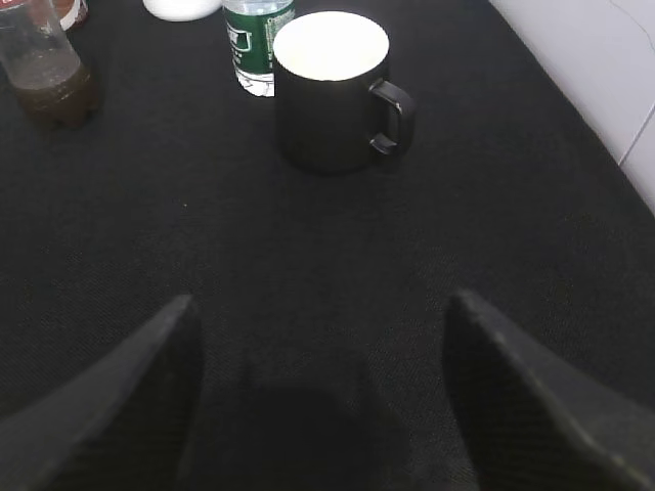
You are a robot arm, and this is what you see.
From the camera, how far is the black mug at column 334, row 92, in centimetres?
30.7
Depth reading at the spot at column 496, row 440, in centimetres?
8.9
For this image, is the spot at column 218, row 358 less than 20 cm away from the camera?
no
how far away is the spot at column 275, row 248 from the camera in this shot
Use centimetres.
32.1
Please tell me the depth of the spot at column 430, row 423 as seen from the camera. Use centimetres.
25.4
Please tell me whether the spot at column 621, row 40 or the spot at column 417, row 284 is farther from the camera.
spot at column 621, row 40
